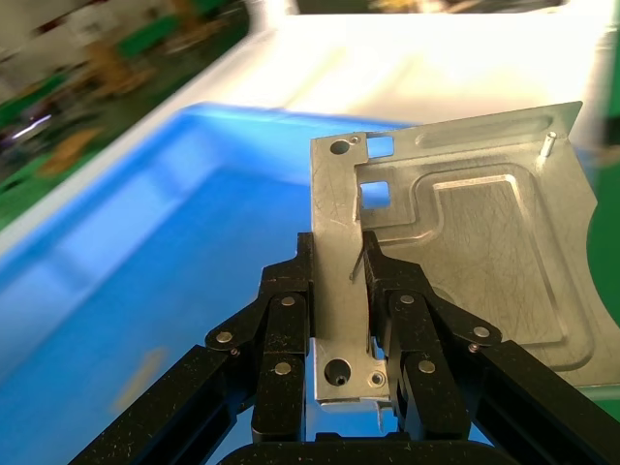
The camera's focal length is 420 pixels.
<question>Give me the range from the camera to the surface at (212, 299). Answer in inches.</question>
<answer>Roughly 14.6 inches from the viewpoint.</answer>
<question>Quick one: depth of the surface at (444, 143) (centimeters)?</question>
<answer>Maybe 19.7 centimeters.</answer>
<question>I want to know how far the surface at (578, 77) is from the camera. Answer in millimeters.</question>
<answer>The camera is 433 millimeters from the surface at (578, 77).</answer>
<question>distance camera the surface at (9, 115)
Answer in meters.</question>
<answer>It's 2.758 meters away.</answer>
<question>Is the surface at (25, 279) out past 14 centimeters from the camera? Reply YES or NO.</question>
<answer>YES</answer>
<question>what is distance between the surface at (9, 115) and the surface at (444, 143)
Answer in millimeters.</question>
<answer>~3359 millimeters</answer>
